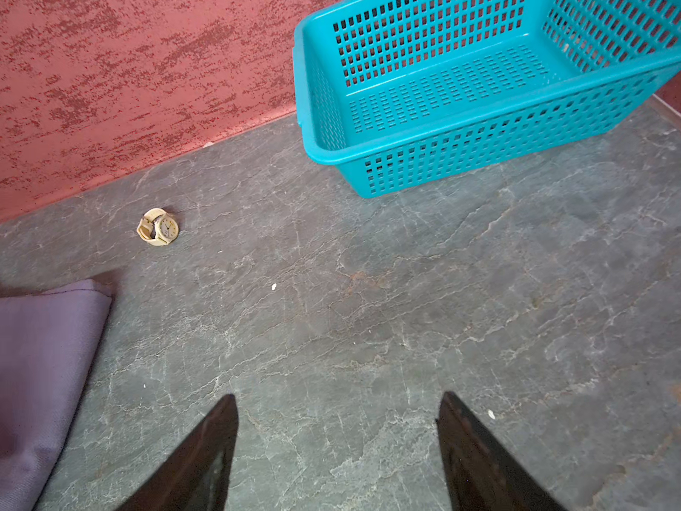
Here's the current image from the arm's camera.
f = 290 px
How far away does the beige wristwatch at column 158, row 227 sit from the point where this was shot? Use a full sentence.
Seen from the camera, the beige wristwatch at column 158, row 227 lies at a depth of 37.6 centimeters.
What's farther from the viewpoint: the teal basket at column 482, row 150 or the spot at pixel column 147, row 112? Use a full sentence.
Of the teal basket at column 482, row 150 and the spot at pixel column 147, row 112, the one sitting further away is the spot at pixel column 147, row 112.
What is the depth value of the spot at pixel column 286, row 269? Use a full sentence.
The estimated depth of the spot at pixel column 286, row 269 from the camera is 33.4 centimeters.
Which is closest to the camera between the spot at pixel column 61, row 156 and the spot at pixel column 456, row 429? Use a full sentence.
Measured from the camera, the closer of the spot at pixel column 61, row 156 and the spot at pixel column 456, row 429 is the spot at pixel column 456, row 429.
